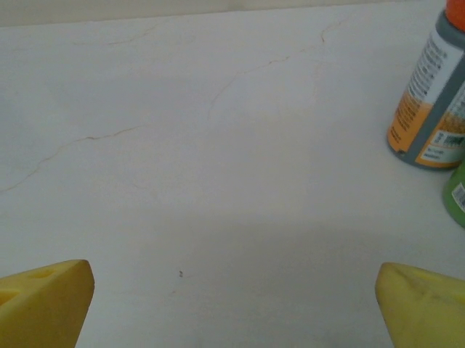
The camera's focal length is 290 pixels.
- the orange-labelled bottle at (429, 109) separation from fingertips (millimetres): 147
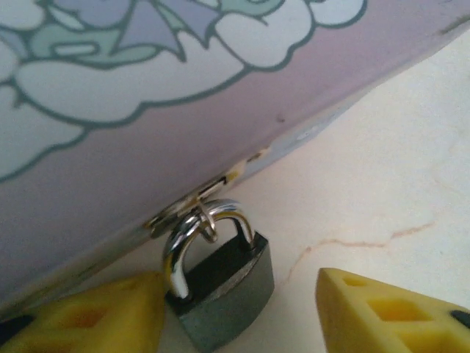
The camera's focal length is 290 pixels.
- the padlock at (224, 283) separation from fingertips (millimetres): 12
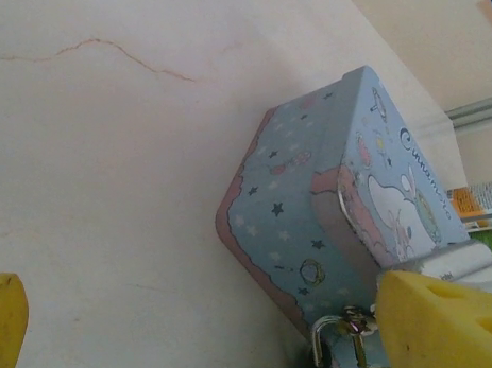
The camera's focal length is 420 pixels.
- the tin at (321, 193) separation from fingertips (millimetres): 108
